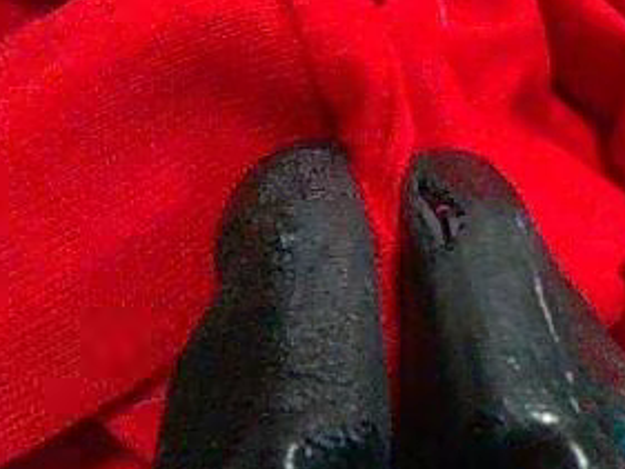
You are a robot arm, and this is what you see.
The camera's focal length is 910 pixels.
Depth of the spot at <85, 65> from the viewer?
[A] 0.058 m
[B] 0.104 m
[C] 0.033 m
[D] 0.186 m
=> B
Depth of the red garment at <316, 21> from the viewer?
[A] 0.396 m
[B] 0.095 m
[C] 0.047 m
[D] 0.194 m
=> B
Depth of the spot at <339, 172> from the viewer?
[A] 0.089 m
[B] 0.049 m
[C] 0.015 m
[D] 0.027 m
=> A
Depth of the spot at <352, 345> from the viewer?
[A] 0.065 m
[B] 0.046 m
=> A
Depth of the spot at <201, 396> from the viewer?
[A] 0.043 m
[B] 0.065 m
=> B
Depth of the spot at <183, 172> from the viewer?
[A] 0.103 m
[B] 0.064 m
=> A
